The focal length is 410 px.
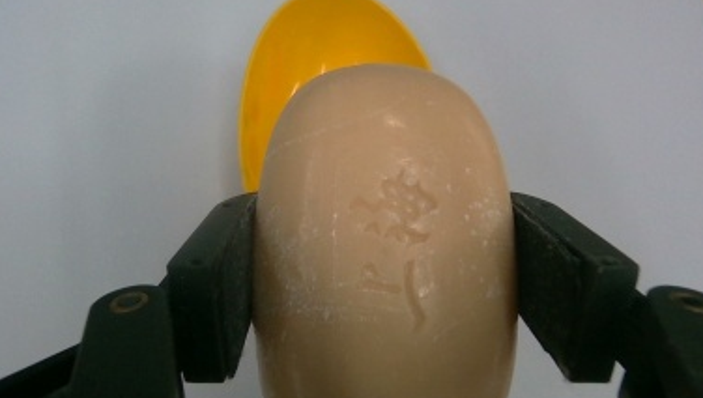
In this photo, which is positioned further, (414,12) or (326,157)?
(414,12)

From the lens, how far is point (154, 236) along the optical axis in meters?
0.182

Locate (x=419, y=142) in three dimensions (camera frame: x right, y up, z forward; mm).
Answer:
(12, 10, 74)

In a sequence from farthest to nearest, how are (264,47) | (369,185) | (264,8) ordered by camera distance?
1. (264,8)
2. (264,47)
3. (369,185)

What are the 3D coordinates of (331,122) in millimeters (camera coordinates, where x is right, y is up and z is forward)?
(-4, 14, 75)

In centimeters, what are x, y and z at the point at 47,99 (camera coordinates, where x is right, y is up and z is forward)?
(-14.5, 4.7, 19.2)

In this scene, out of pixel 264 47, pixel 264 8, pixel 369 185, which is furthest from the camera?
pixel 264 8

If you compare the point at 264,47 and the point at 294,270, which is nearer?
the point at 294,270

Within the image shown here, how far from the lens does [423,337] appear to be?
0.223 ft

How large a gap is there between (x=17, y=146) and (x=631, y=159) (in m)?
0.307

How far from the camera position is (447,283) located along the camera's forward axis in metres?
0.070

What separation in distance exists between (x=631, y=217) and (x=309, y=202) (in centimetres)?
20.8

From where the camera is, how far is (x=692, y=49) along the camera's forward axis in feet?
0.803

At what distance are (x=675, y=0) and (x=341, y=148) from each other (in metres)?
0.295

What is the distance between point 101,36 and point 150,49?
0.025 m

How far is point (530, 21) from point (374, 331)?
0.235 metres

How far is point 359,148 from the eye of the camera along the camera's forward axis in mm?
72

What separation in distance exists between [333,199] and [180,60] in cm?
17.3

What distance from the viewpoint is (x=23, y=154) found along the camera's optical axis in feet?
0.605

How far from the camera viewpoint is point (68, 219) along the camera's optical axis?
0.180 metres

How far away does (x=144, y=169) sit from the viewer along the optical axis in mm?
189

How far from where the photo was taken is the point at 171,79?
0.202 meters

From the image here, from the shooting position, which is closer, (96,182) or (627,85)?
(96,182)
